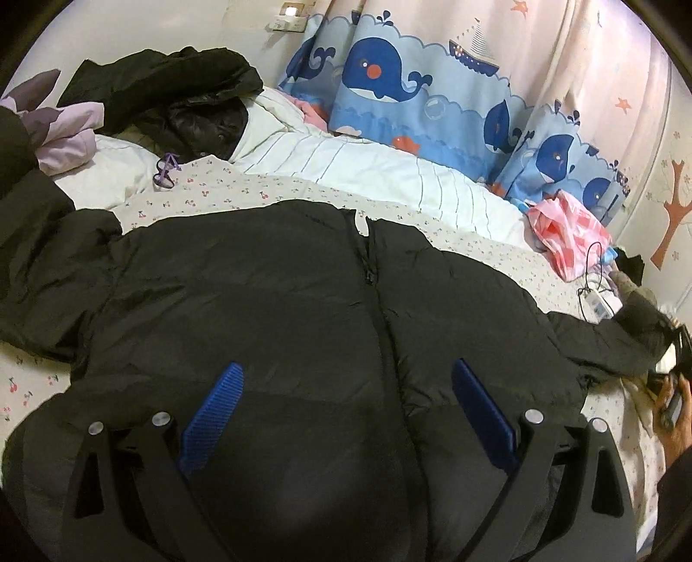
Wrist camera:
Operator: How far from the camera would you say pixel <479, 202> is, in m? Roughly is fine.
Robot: Estimated at 0.67m.
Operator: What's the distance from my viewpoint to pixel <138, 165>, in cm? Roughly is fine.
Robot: About 33cm.
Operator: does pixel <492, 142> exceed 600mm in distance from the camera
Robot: Yes.
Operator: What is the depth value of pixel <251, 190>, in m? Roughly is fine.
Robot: It's roughly 0.45m from the lens.
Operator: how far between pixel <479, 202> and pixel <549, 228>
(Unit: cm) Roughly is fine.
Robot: I get 25cm.
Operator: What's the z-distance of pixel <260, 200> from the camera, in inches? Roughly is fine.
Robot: The depth is 17in.
